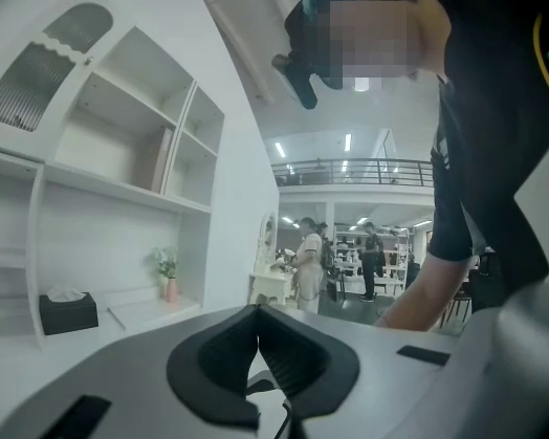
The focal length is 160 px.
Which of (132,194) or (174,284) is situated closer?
(132,194)

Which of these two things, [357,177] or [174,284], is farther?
[357,177]

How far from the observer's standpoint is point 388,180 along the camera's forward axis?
4.41 metres

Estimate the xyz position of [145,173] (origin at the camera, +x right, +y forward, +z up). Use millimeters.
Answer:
(-509, 500, 195)

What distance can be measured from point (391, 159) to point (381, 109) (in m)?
1.62

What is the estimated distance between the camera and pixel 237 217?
5.083ft

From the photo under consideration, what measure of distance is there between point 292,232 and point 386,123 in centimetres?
466.5

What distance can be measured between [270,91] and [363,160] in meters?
3.77

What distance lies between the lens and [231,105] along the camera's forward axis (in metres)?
1.40

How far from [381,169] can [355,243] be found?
98.21 inches

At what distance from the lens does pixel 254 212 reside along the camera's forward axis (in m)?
1.97

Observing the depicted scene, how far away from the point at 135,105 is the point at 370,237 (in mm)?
4806

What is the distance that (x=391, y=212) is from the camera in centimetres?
447.9

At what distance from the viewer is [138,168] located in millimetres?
531

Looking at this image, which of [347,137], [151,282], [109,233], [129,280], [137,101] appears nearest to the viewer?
[137,101]

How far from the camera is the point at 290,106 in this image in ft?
15.74

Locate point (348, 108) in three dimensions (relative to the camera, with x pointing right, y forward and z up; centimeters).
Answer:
(241.9, 436.0, 351.9)

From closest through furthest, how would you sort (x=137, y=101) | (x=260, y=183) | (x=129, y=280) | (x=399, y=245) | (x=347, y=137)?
(x=137, y=101) < (x=129, y=280) < (x=260, y=183) < (x=399, y=245) < (x=347, y=137)

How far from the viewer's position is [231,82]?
1.37 m

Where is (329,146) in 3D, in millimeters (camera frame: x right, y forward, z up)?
(1934, 5207, 2533)

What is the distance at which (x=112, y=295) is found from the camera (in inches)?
17.03

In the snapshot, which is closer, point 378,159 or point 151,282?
point 151,282

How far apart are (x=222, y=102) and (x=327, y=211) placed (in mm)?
3994
